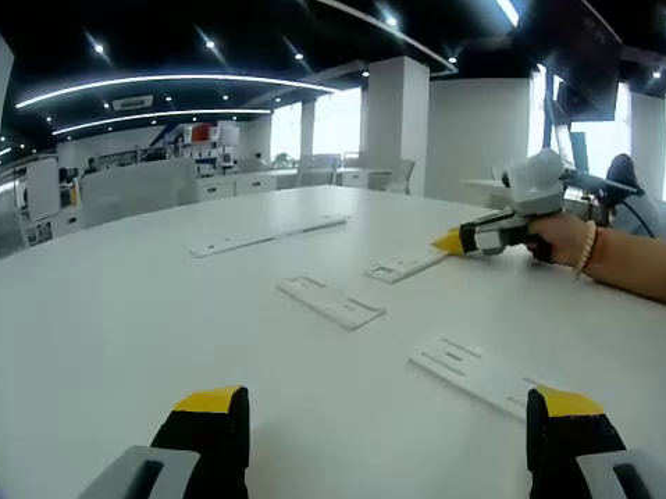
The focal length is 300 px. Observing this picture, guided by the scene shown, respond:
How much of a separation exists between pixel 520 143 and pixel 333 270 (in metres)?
4.11

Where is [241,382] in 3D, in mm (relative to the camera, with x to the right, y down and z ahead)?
(-59, 79, 161)

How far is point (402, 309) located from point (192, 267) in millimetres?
305

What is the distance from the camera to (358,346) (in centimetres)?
19.9

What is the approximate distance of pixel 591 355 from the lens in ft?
0.48

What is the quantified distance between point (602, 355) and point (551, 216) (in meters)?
0.21

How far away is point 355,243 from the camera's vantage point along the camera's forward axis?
0.50 meters

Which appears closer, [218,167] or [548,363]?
[548,363]

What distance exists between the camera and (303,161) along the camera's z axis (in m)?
2.59

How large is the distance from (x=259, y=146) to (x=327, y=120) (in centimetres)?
190.2

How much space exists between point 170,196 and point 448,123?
13.611 ft

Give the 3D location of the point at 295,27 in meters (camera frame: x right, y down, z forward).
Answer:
(-0.623, -2.894, 3.012)

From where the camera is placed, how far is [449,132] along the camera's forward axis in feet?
13.09

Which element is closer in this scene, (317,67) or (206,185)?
(206,185)

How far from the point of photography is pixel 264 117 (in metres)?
6.28

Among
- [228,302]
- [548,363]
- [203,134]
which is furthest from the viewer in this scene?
[203,134]

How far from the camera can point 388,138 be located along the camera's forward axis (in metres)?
3.76

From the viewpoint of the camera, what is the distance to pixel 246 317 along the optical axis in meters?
0.25

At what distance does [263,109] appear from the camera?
6.10 metres

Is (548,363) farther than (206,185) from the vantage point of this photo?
No

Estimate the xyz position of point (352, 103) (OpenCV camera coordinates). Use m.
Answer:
(0.274, -2.744, 5.048)

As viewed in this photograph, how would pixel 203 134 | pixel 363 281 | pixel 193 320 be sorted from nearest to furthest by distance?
pixel 193 320
pixel 363 281
pixel 203 134

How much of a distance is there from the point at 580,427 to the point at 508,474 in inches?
2.08
